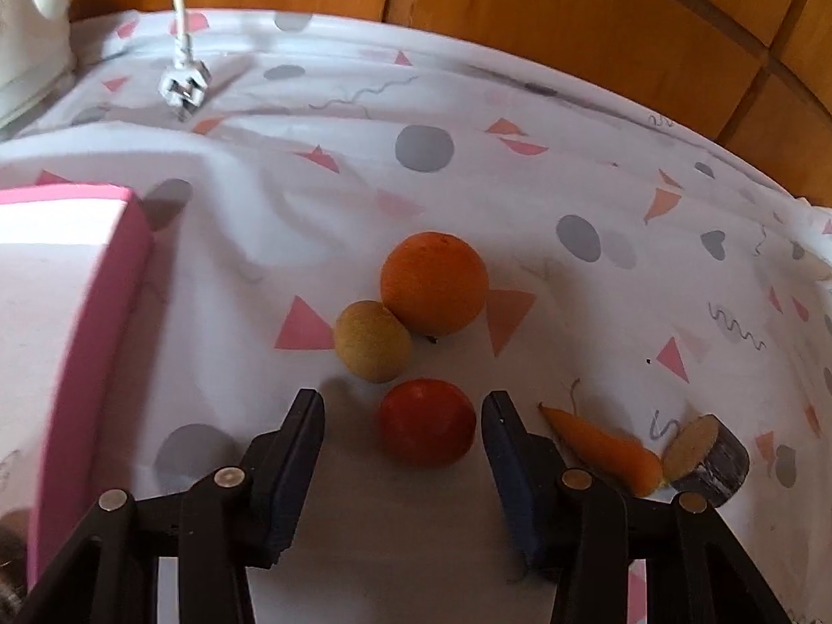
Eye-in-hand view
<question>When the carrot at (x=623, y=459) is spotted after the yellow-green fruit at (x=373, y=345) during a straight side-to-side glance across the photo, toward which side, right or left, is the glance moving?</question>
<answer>Right.</answer>
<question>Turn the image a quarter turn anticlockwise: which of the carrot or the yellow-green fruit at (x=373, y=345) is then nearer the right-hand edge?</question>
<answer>The carrot.</answer>
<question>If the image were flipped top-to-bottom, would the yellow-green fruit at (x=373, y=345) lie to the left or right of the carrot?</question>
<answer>Left.</answer>
